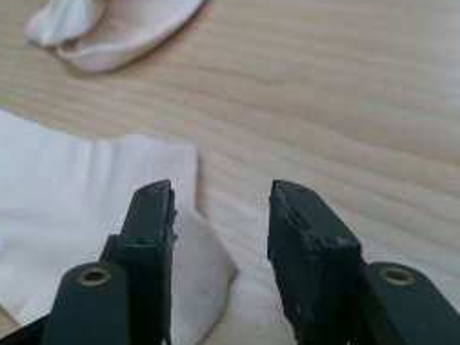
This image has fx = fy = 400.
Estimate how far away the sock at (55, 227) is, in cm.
16.1
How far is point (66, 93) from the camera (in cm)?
20.3
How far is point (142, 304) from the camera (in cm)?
7.3
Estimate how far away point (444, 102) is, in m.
0.147
